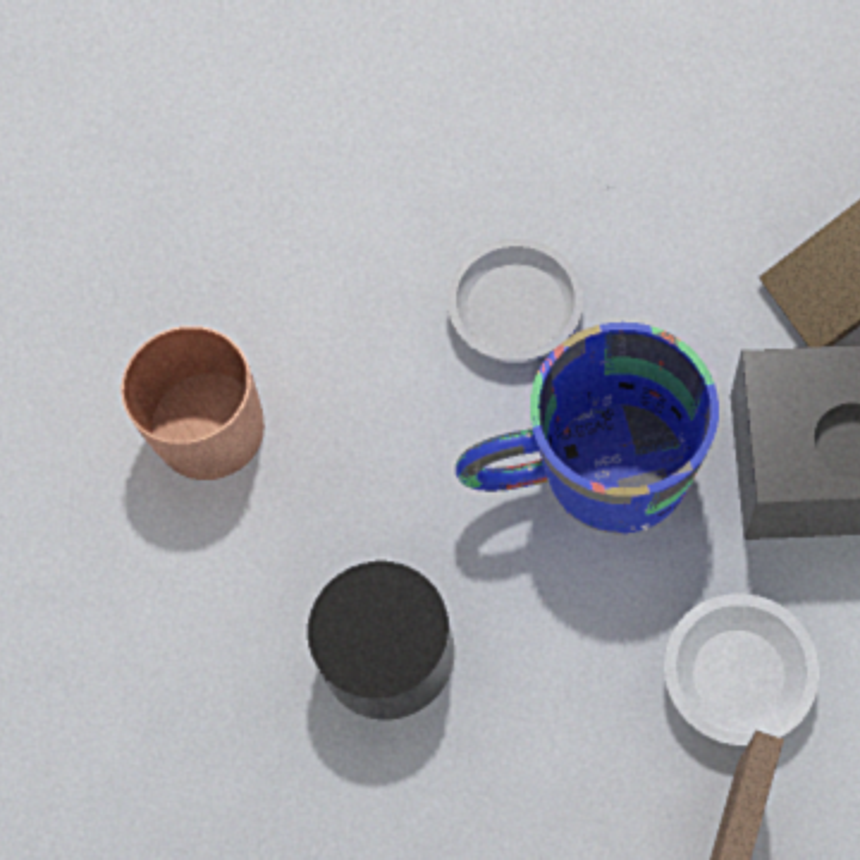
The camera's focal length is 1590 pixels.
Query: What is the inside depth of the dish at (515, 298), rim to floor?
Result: 0.4in.
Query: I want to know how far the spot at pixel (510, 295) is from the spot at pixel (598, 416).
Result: 2.8in.
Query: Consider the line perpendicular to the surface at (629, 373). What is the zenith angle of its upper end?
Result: 84 deg.
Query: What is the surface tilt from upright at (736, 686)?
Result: 90 deg.
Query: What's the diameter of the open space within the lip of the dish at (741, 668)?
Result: 2.1in.
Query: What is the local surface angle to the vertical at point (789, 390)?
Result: 90 deg.
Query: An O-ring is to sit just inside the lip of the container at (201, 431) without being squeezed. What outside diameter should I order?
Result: 2.0in.
